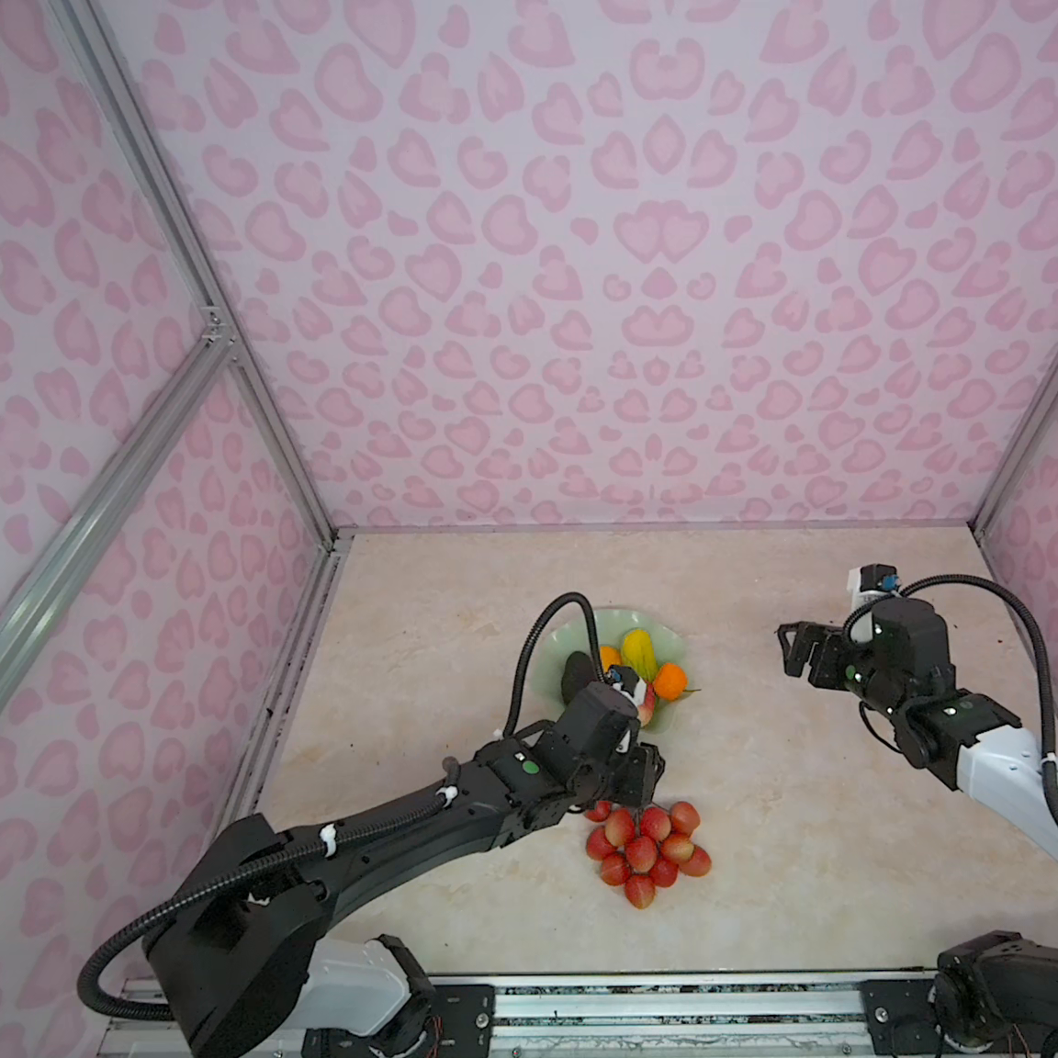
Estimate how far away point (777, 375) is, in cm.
104.6
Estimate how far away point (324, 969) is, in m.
0.52
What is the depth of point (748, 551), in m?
1.21
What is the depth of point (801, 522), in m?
1.27
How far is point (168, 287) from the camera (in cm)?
86.2
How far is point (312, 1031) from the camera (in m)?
0.74
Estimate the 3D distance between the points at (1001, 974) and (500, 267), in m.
0.98
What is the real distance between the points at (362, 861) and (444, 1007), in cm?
39.5
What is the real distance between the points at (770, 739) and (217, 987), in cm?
71.9
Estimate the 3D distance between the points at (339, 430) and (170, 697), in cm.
47.5
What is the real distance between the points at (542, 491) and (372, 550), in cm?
31.6
